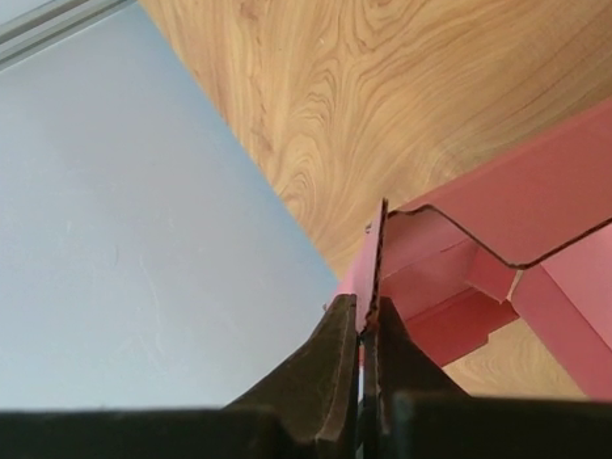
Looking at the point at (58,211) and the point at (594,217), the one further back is the point at (58,211).
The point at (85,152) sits 69 centimetres from the camera.
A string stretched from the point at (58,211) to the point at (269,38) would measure 41 centimetres.
